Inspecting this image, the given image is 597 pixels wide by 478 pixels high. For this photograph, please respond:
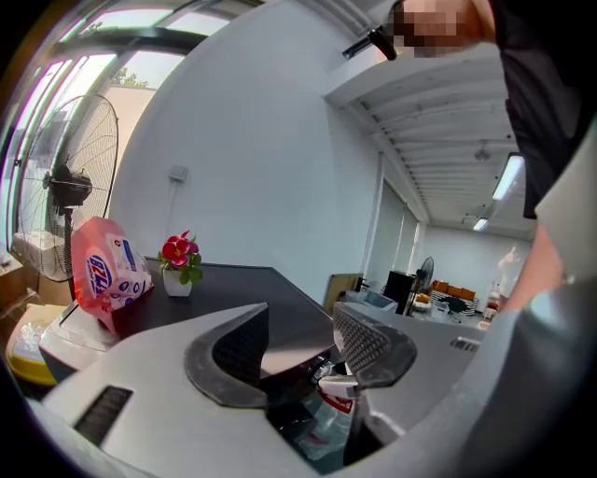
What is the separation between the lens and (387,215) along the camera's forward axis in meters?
2.352

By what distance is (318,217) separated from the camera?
1.186 metres

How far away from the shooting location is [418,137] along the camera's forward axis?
4.365ft

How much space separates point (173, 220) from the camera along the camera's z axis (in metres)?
0.614

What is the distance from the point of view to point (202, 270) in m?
0.448

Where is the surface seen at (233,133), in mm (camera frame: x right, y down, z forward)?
(-423, -649, 709)

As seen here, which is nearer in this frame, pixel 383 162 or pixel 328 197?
pixel 328 197

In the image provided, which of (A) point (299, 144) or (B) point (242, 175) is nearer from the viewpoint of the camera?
(B) point (242, 175)

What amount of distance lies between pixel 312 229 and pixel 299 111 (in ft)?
3.270

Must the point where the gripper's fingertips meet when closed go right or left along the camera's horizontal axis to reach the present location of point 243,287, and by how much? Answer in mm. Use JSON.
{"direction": "left", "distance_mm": 192}

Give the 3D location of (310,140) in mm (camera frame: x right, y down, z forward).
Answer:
(71, -794, 1023)

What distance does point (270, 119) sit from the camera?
2.661ft

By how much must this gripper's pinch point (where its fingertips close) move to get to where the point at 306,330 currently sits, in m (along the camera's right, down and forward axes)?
(0.003, 0.148, 0.162)

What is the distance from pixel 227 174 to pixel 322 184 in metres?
0.754

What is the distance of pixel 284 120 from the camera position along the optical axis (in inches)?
34.38

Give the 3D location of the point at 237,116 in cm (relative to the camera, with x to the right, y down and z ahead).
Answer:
(-41.3, -77.9, 69.3)

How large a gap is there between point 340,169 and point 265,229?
933 millimetres

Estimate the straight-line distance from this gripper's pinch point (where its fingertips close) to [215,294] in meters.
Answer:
0.339

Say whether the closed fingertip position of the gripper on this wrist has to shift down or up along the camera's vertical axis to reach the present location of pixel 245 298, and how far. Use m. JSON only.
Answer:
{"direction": "down", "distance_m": 0.115}

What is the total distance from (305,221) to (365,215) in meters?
0.905

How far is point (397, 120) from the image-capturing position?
1.233m

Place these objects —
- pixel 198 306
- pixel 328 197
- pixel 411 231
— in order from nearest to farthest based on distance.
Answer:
1. pixel 198 306
2. pixel 328 197
3. pixel 411 231

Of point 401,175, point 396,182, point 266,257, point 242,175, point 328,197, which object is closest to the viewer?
point 242,175

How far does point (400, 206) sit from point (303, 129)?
2837 mm

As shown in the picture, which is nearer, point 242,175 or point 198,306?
point 198,306

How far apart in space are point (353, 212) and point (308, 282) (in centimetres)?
87.0

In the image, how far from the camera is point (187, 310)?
229 mm
